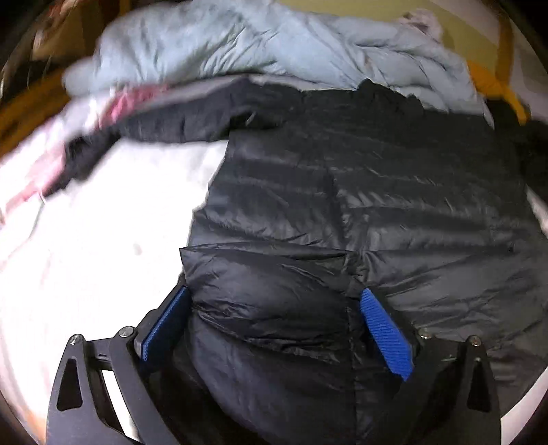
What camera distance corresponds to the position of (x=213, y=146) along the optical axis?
0.227 m

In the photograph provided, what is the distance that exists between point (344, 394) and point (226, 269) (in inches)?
3.38

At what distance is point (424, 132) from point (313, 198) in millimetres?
304

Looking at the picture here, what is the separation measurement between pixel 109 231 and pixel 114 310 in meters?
0.074

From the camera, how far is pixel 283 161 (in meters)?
0.182

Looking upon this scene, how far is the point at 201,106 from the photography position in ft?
0.892

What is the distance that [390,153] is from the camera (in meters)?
0.202

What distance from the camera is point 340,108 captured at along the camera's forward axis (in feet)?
0.974

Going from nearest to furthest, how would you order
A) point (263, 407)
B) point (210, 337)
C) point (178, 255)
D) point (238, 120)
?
point (263, 407) < point (210, 337) < point (178, 255) < point (238, 120)

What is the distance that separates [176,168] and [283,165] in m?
0.112

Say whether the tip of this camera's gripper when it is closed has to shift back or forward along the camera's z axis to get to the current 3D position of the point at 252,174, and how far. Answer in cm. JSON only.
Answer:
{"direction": "forward", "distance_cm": 4.2}

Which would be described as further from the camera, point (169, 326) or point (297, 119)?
point (297, 119)

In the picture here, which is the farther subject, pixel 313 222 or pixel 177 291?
pixel 313 222

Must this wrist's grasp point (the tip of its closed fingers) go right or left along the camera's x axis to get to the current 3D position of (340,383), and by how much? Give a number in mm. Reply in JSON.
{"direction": "right", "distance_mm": 32}

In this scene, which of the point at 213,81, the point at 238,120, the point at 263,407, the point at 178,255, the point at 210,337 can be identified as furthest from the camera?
the point at 213,81

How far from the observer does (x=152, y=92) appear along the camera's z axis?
0.410 metres

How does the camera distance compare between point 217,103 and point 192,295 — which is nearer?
point 192,295

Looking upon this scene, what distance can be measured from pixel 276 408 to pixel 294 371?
0.020 metres

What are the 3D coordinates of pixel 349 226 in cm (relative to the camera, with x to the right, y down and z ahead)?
(5.2, -0.1, 13.4)

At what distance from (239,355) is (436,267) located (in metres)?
0.129

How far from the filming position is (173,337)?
84 millimetres

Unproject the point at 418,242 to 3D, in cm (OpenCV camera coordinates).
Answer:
(10.0, 1.0, 11.8)

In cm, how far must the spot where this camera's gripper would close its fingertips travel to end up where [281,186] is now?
7.4

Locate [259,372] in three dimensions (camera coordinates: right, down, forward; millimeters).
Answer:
(-6, 63, 77)

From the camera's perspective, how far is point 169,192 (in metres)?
0.171

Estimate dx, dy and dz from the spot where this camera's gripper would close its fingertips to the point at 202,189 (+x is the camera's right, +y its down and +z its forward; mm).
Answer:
(-60, -68, 41)

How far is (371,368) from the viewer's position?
7.7 centimetres
